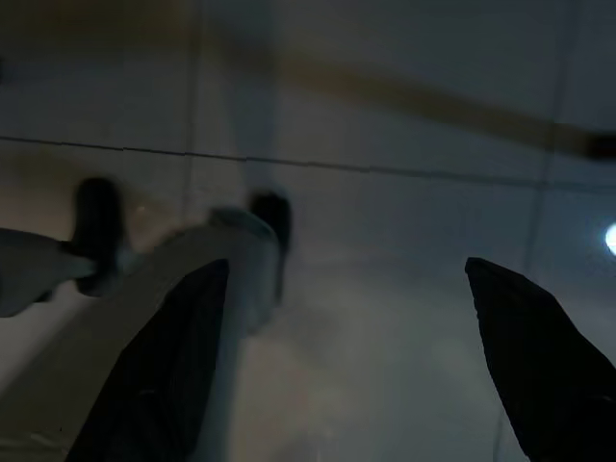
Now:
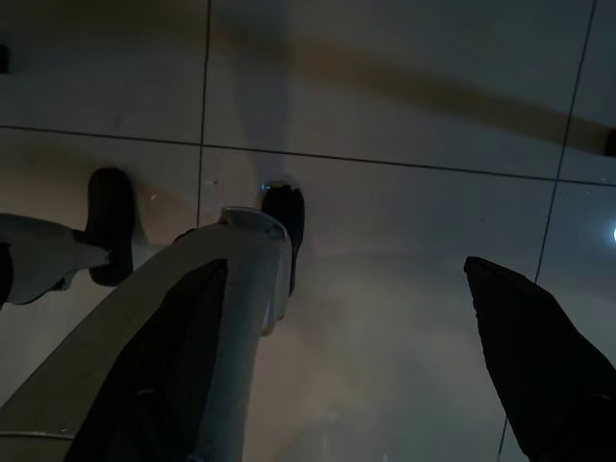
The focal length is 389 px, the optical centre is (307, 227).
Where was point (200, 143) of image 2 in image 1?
[187, 153]
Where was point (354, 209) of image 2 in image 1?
[342, 216]
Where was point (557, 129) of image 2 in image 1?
[541, 134]
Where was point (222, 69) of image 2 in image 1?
[209, 79]
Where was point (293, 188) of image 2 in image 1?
[280, 197]
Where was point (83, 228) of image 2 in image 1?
[69, 239]
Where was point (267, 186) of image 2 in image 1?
[254, 194]
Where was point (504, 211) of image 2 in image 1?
[491, 216]
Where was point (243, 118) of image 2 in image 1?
[229, 127]
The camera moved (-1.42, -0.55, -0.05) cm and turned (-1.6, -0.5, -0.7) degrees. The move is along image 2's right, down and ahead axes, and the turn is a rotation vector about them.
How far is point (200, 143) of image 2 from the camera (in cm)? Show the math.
Match in image 1: (187, 153)
Lens distortion: small
With the camera's turn undone = (187, 153) rotated by (1.6, 0.5, 0.7) degrees = (191, 140)
Disparity in x = 191 − 200 = -9 px, too small to triangulate
Estimated depth ≈ 60.2 cm
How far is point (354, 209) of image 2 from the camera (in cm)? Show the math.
Match in image 1: (342, 216)
Lens distortion: small
With the camera's turn undone = (342, 216) rotated by (1.6, 0.5, 0.7) degrees = (346, 206)
Disparity in x = 346 − 354 = -8 px, too small to triangulate
Estimated depth ≈ 60.0 cm
